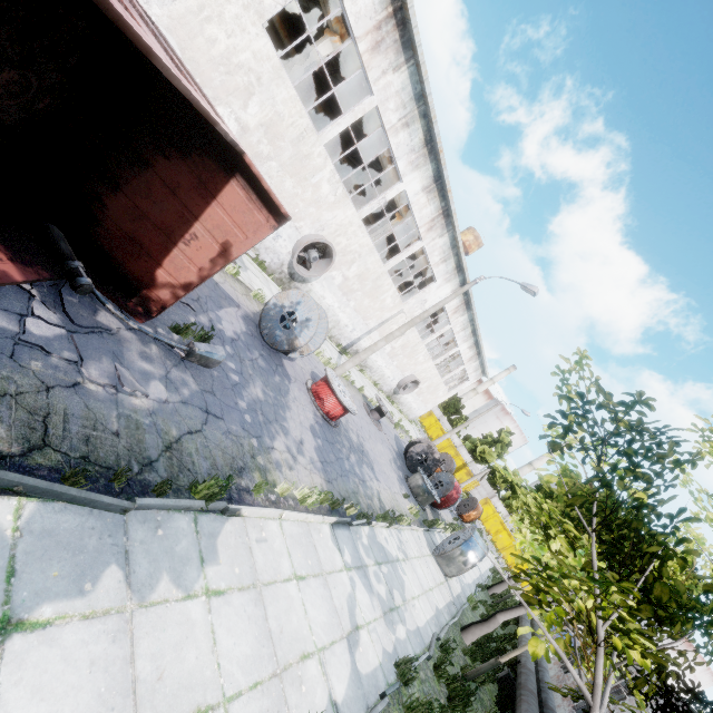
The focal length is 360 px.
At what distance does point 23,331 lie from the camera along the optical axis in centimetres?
404

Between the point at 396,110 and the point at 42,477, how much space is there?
16.4 meters

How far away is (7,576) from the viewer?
2725mm

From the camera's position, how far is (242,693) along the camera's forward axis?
3.85 metres

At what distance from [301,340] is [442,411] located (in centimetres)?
5646

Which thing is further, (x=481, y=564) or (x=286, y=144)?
(x=481, y=564)

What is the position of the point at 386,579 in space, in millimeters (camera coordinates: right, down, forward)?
(743, 5619, 8969)

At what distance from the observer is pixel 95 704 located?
9.00 feet

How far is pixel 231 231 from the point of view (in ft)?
19.2

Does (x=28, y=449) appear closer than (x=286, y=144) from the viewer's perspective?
Yes

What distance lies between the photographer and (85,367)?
4484mm

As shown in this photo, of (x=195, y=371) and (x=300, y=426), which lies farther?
(x=300, y=426)

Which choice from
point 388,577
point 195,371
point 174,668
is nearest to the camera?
point 174,668

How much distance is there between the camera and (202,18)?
1038 cm

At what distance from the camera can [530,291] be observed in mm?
16484

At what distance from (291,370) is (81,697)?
383 inches

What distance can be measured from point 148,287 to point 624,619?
7319 millimetres

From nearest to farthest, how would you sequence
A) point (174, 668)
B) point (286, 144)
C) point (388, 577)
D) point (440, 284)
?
point (174, 668), point (388, 577), point (286, 144), point (440, 284)

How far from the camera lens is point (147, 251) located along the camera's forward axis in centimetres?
567

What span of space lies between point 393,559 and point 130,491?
332 inches

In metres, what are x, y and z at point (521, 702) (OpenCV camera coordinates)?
(4.37, 9.13, 9.41)

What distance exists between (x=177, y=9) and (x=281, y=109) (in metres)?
3.76

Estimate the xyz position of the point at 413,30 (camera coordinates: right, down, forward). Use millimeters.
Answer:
(1990, -11304, 12367)
